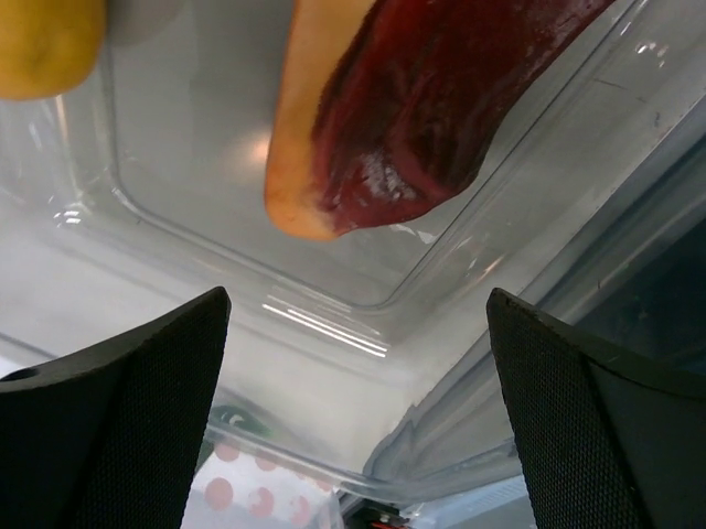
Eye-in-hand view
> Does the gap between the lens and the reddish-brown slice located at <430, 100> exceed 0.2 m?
No
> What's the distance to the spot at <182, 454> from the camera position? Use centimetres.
10.5 cm
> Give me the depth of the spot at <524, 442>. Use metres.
0.111 m
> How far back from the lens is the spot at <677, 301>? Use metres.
0.183 m
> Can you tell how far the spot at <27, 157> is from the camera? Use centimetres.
25.8 cm
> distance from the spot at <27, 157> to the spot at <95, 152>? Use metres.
0.047 m
